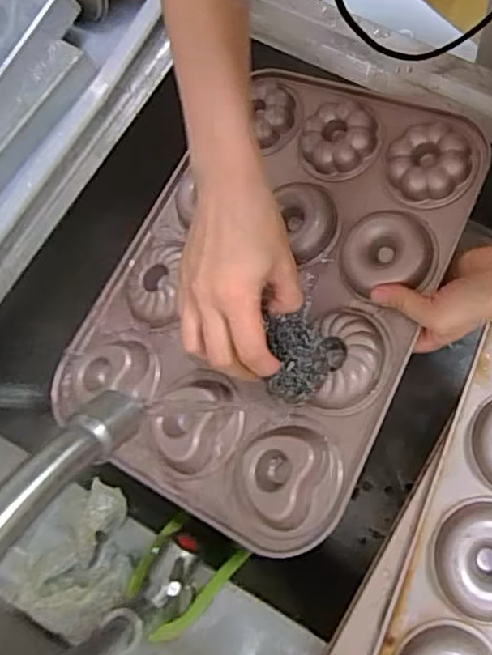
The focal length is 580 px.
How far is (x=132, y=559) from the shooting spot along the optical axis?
19.41 inches

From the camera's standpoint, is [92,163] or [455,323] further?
[92,163]

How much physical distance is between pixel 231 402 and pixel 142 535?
12.4cm

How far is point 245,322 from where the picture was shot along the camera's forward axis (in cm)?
37.2

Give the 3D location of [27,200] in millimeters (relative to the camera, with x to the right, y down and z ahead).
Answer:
(-181, -121, 560)

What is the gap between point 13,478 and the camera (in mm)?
229

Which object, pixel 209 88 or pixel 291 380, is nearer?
pixel 209 88

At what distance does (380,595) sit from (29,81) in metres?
0.521

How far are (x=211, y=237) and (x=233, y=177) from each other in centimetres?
4.1

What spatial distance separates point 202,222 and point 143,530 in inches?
9.69

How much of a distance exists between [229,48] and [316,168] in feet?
0.452

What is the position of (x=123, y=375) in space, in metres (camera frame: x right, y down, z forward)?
(-0.085, 0.028, 0.497)

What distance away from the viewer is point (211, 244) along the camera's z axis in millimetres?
379

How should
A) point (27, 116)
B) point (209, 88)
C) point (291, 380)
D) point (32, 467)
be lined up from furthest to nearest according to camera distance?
point (27, 116)
point (291, 380)
point (209, 88)
point (32, 467)

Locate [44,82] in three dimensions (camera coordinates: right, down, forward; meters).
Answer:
(-0.177, -0.234, 0.566)

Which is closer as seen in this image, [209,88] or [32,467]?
[32,467]

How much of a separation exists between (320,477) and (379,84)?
0.352m

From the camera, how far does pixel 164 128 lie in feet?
2.334

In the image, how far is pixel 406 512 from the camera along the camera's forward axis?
0.414m

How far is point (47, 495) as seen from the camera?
9.10 inches

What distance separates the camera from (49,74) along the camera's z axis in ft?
1.853

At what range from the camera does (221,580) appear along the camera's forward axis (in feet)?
1.573

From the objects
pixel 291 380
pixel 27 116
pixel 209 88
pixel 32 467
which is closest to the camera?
pixel 32 467
